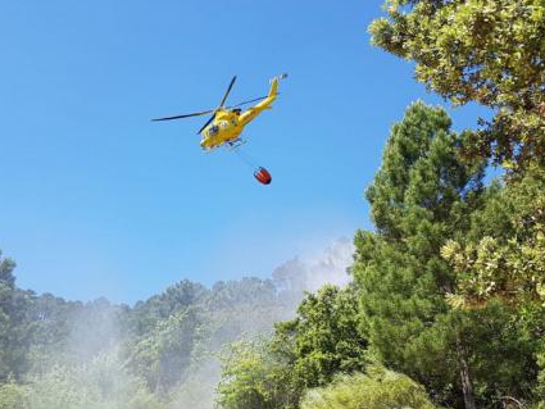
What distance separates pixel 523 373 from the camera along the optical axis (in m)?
17.1

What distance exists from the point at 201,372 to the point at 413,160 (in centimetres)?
5430

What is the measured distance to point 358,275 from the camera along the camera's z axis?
1769 cm

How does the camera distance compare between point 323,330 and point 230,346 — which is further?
point 230,346

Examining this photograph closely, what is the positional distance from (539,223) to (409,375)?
1217 centimetres

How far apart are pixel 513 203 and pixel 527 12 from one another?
1265 cm

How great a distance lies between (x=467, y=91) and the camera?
24.3 feet

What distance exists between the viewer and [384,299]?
16286 mm

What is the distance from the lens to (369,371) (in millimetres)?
14688

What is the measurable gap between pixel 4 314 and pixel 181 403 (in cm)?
1973

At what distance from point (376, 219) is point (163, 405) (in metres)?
43.4

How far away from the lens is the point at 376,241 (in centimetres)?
1806

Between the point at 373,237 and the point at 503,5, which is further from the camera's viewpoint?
the point at 373,237

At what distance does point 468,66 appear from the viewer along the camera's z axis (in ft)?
22.8

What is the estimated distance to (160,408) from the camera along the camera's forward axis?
53.0 metres

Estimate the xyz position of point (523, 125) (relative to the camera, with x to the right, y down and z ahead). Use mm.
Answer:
(3126, -983, 6617)

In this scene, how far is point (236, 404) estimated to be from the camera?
25433mm

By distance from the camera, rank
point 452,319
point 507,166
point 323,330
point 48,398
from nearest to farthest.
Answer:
1. point 507,166
2. point 452,319
3. point 323,330
4. point 48,398

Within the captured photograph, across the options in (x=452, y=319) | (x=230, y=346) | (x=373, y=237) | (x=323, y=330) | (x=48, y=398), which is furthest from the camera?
(x=48, y=398)

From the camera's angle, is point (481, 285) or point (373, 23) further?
point (373, 23)

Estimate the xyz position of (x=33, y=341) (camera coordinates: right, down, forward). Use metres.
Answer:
(-31.48, 18.16, 69.24)

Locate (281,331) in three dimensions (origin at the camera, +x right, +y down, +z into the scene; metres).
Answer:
(0.47, 6.52, 26.96)

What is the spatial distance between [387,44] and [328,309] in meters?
18.6
